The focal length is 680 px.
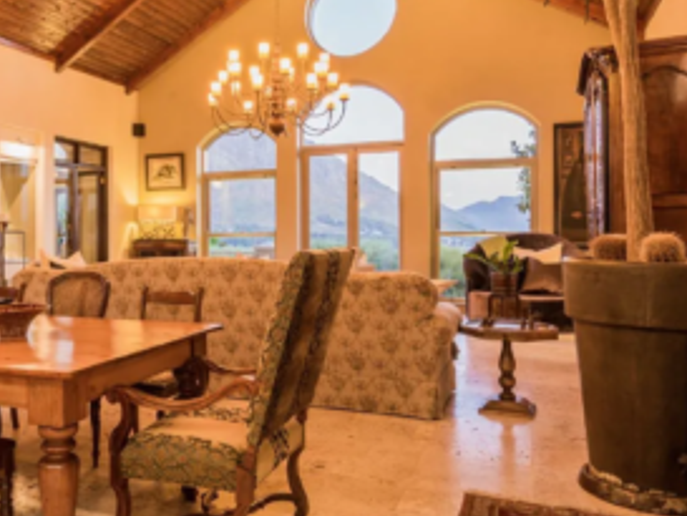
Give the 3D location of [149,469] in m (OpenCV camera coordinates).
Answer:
(-0.60, 0.65, 2.02)

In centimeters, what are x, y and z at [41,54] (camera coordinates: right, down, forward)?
(-376, -254, 780)

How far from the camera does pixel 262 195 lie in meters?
9.48

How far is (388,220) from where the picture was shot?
904 centimetres

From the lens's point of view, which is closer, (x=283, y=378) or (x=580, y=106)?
(x=283, y=378)

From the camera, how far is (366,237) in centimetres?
917

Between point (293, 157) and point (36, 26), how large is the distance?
3714mm

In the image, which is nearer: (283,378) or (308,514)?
(283,378)

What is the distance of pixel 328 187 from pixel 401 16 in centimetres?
236

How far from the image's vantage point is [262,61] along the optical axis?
885 cm

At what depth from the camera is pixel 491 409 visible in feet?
13.8

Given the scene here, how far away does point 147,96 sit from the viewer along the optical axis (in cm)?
972

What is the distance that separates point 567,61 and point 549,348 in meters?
3.66

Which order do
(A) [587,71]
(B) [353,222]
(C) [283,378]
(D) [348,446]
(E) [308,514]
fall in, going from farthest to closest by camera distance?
1. (B) [353,222]
2. (A) [587,71]
3. (D) [348,446]
4. (E) [308,514]
5. (C) [283,378]

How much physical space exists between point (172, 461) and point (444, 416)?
2323 millimetres

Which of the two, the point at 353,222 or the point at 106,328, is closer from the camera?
the point at 106,328

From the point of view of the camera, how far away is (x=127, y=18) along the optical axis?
814 centimetres

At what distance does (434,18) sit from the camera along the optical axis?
868 centimetres

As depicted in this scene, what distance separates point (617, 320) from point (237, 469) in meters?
1.50

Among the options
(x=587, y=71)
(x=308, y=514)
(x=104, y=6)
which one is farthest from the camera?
(x=104, y=6)

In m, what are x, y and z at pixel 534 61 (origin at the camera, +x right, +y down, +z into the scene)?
(2.15, -2.32, 8.45)

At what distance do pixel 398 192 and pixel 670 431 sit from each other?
6419 mm

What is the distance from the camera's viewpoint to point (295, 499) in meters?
2.49
